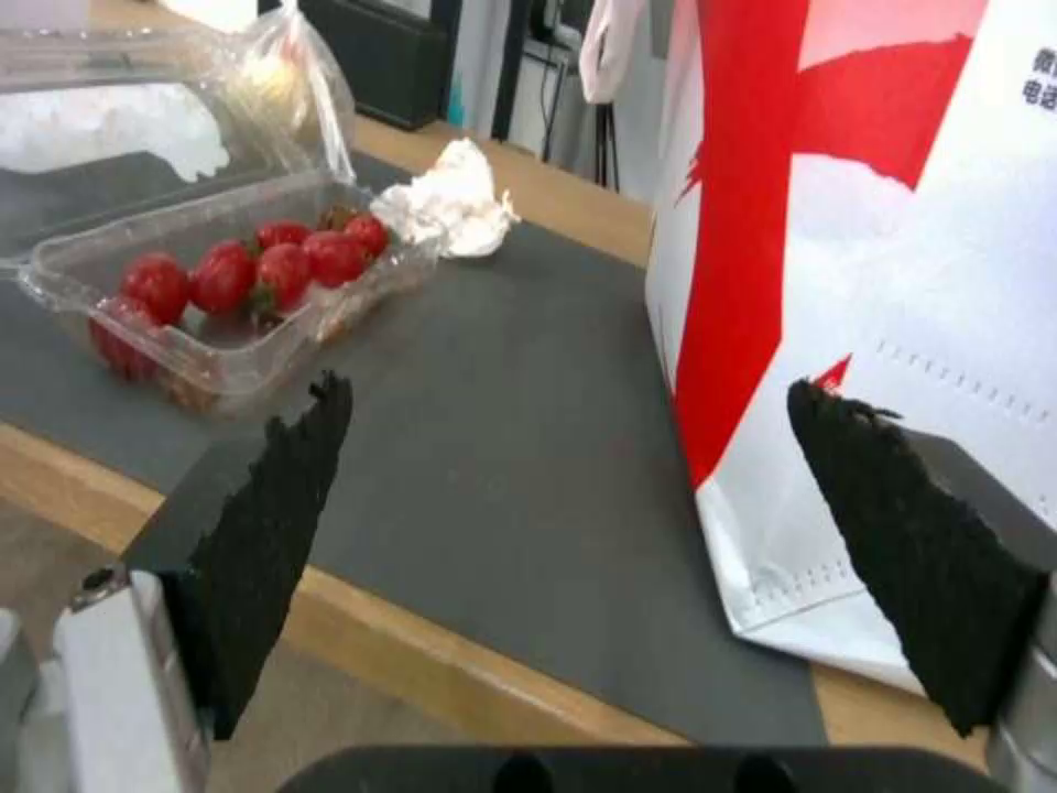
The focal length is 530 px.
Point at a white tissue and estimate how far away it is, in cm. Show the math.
Position in the image: (453, 196)
Opposite edges: (422, 175), (482, 256)
Apparent span = √((482 − 422)² + (256 − 175)²) = 101 px
Real span ≈ 7.5 cm
Distance from the camera = focal length × real span / apparent span = 530 × 7.5 / 101 = 39.4 cm
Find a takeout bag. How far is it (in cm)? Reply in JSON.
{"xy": [857, 229], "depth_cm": 17.4}
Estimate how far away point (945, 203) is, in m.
0.160
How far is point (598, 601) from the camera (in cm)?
21.7
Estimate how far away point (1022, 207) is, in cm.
15.3
